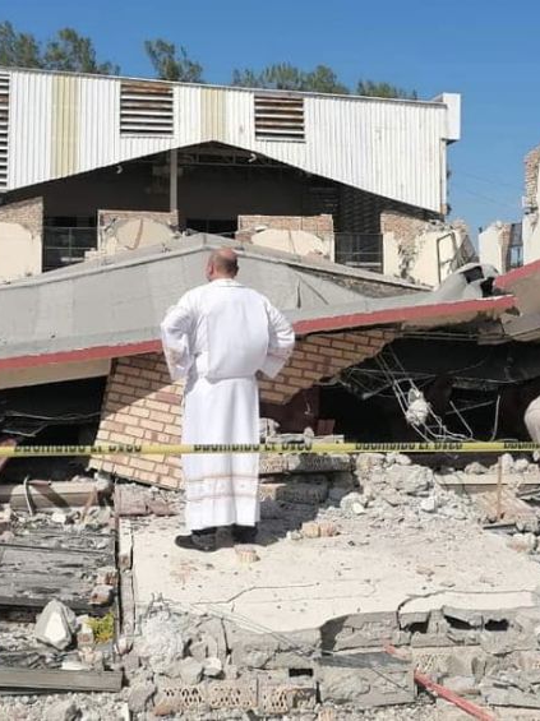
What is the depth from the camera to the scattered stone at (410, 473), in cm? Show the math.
Edge pixels: (385, 475), (433, 475)
Actual size parallel to the image plane ~ 35.4 cm
Size in pixels = 433 - 385 = 48 px
Focal length ~ 840 px
Distance = focal length * actual size / size in pixels = 840 * 35.4 / 48 = 619.5 cm
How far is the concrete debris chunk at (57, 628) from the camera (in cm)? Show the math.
Edge pixels: (56, 600), (56, 649)
Actual size parallel to the image plane ~ 21.7 cm
Size in pixels = 649 - 600 = 49 px
Distance = focal length * actual size / size in pixels = 840 * 21.7 / 49 = 372.0 cm
